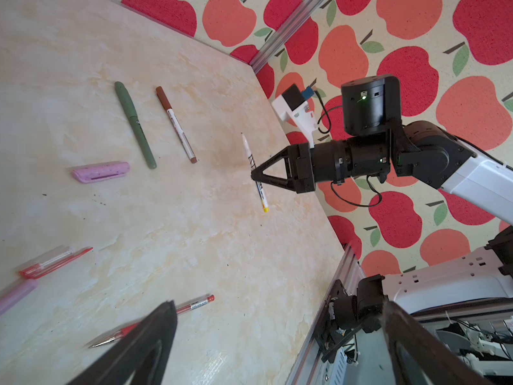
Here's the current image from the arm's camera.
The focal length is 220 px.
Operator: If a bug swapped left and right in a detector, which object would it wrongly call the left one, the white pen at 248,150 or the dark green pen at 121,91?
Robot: the white pen
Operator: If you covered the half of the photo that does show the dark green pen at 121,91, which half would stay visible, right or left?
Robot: right
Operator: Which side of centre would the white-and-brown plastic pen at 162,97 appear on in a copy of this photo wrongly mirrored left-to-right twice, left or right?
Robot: left
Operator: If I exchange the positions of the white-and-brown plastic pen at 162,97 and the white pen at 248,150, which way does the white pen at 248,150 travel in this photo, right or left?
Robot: left
